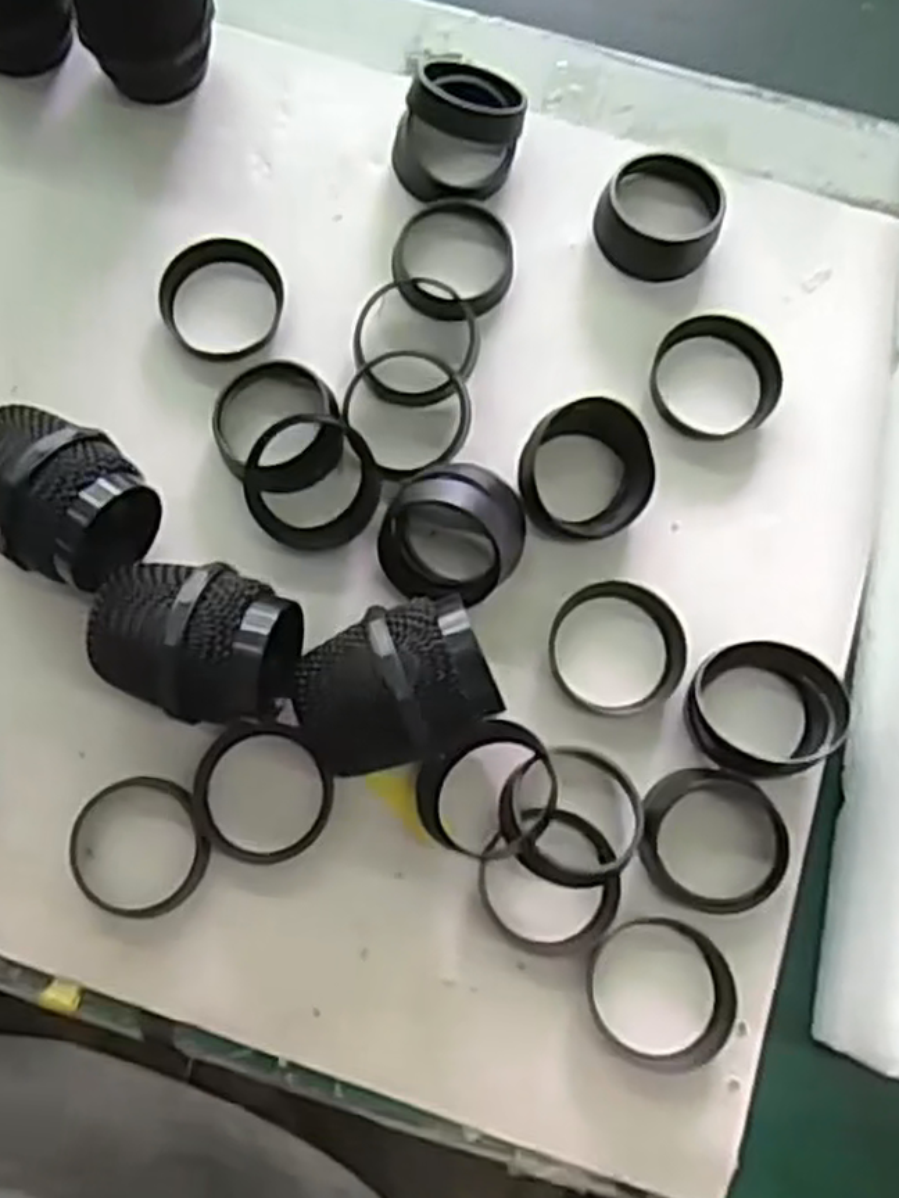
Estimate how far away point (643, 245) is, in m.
0.345
